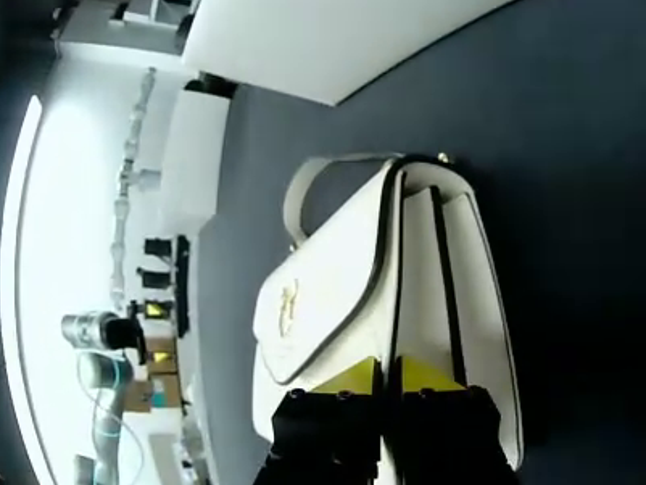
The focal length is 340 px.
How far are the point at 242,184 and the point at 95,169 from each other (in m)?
3.039

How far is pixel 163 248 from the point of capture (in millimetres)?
2250

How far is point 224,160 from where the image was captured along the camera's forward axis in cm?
76.0

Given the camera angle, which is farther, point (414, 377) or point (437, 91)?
point (437, 91)

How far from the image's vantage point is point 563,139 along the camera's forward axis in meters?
0.113

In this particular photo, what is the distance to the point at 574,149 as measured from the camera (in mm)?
109

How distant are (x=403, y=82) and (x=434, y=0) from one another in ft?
0.225

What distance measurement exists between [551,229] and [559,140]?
3.9cm

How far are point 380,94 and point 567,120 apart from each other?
0.151 metres

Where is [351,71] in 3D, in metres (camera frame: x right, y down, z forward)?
(0.018, -0.130, 0.237)

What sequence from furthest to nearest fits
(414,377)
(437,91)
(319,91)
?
1. (319,91)
2. (437,91)
3. (414,377)

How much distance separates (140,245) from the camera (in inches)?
111.78

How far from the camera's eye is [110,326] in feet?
2.061

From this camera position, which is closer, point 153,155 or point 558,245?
point 558,245

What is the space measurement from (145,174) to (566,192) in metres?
2.515

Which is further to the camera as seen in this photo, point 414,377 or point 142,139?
point 142,139

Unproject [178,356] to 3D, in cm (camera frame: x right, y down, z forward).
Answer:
(-125.7, 95.7, 260.0)

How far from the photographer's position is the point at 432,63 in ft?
0.618

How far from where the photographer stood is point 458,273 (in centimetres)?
13.2

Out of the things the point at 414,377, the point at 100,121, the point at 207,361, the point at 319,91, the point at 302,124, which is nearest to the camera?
the point at 414,377

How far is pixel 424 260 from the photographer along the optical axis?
132 millimetres

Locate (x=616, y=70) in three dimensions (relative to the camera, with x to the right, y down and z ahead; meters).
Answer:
(0.116, -0.071, 0.087)

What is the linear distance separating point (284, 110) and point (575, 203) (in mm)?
387
